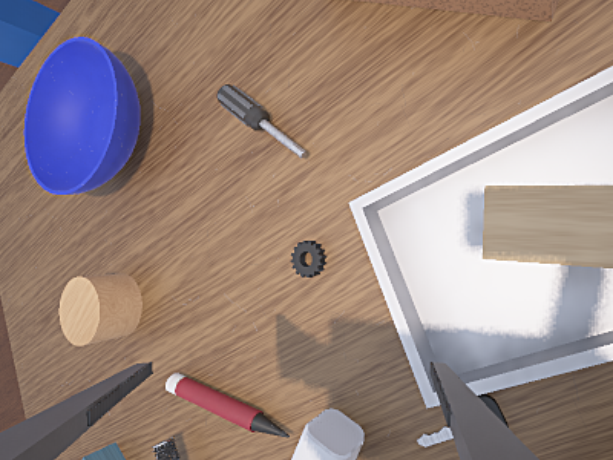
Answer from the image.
**Give an estimate of the distance between the spot at pixel (589, 62) and the marker near (222, 405). Use mm. Spell it out.**
Three hundred two millimetres

**What distance is the screwdriver near (253, 115) from the camera at in mm? Spell it out.**
Two hundred sixty-seven millimetres

**Camera distance of the block near (587, 226) in mm? Spell it out.**
One hundred thirty-three millimetres

**How far off is the screwdriver near (253, 115) from the block near (587, 226) in mm? Spell it out.**
Two hundred ten millimetres

**How much extra depth does the gear near (316, 258) have over the tray near (572, 304) in mm? Spell it out.**
Seventy-seven millimetres

**Camera-wise, the marker near (222, 405) or the spot at pixel (546, 129), which is closer?**
The spot at pixel (546, 129)

**For this image, is the camera closer to the spot at pixel (31, 39) or not, when compared with the spot at pixel (599, 367)? (yes/no)**
No

**What's the camera's distance to the spot at pixel (138, 437) in mm? Spell it out.**
Three hundred forty-six millimetres

